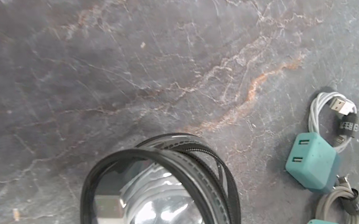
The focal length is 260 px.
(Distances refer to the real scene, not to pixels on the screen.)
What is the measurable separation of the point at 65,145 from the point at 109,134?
2.5cm

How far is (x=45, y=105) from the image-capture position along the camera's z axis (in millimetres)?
162

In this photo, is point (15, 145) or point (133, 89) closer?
point (15, 145)

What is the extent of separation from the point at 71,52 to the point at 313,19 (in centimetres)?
23.9

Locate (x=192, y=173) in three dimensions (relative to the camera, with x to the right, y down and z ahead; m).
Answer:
(0.006, 0.023, 0.100)

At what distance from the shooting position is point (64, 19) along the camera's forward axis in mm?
171

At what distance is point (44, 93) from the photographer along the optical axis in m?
0.163

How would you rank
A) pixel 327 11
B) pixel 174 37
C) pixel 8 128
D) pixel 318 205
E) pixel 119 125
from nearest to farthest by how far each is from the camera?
pixel 8 128 < pixel 119 125 < pixel 174 37 < pixel 318 205 < pixel 327 11

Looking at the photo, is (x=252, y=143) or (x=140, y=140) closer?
(x=140, y=140)

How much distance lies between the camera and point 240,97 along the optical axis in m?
0.222

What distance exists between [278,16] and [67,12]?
0.600 ft

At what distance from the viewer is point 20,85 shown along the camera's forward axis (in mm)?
158

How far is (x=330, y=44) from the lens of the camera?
28.2 cm

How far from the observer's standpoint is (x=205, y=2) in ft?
0.706

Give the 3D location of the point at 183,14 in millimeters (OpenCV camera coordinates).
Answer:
(5, -68, 206)

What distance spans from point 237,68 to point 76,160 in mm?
140

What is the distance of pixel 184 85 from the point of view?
20.0 centimetres

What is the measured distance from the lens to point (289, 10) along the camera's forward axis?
258 mm

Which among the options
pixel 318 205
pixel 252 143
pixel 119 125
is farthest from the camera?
pixel 318 205

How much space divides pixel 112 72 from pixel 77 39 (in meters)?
0.026

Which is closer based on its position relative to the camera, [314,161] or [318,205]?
[314,161]

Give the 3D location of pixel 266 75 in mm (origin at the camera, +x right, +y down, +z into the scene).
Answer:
(82, -31, 237)

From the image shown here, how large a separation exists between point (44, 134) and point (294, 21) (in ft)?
0.784
